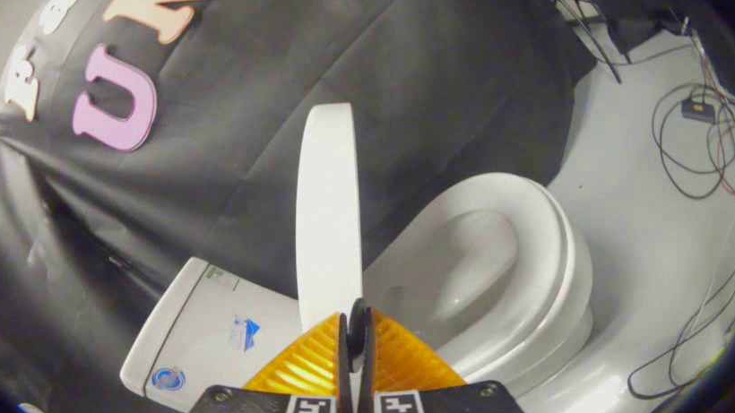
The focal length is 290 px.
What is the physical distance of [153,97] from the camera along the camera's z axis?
0.57 meters

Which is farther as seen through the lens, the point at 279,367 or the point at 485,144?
the point at 485,144

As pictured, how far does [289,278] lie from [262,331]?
0.45 m

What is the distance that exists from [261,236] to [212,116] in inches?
15.48

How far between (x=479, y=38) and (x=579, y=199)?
46.9 centimetres

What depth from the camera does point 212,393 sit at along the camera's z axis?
0.208 ft

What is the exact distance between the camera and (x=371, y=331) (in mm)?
121

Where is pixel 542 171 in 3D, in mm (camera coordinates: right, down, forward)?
(487, -109, 708)

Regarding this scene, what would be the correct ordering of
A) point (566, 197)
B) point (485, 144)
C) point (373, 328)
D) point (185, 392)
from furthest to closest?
point (485, 144), point (566, 197), point (185, 392), point (373, 328)

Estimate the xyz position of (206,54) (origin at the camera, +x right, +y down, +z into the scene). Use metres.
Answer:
(-0.381, -0.421, 0.537)

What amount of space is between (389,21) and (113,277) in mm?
1041

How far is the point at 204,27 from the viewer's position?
1.635 ft

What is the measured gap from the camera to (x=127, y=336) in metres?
0.49

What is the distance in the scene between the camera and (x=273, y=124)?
636mm

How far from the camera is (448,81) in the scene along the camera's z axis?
23.21 inches

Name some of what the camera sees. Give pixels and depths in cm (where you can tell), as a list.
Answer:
- lid [329, 210]
- black cloth wall [356, 49]: 55.7 cm
- tank [203, 327]: 36.5 cm
- pale floor [634, 228]
- open bowl [490, 273]

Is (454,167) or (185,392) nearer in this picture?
(185,392)

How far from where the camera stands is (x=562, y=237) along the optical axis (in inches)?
9.26
